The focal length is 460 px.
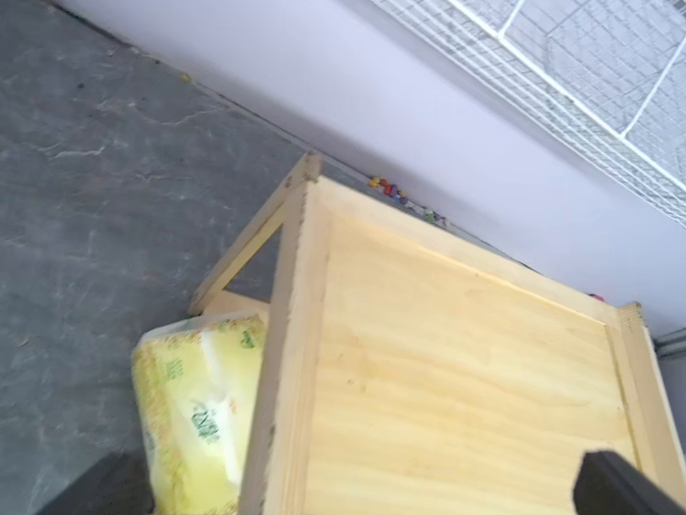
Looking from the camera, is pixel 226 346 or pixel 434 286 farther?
pixel 226 346

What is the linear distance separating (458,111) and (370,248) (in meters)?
0.322

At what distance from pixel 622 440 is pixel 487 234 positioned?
0.391m

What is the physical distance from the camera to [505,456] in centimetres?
26.6

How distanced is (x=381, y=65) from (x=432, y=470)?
38.6cm

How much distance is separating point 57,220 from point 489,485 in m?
0.371

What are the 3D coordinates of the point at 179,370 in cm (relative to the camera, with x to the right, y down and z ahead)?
(-11.6, 7.4, 34.0)

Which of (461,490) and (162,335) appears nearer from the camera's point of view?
(461,490)

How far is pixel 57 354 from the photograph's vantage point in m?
0.357

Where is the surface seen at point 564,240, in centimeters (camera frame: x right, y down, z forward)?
(33.1, -2.6, 68.2)

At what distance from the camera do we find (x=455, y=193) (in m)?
0.626

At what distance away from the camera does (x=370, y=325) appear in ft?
0.820

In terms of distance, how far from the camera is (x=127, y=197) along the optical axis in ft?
1.392

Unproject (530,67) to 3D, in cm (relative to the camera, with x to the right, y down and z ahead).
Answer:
(11.3, -10.7, 26.6)

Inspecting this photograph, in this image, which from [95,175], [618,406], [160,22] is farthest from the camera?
[160,22]

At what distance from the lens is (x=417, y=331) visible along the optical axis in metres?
0.266

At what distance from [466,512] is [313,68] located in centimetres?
41.6

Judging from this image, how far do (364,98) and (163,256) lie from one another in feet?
0.895

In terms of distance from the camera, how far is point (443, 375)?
0.867ft

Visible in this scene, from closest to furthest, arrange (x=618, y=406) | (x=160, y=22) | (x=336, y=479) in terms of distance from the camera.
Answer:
(x=336, y=479) < (x=618, y=406) < (x=160, y=22)

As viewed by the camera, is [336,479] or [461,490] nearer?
[336,479]

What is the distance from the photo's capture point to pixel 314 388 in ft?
0.677

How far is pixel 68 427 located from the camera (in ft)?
1.137
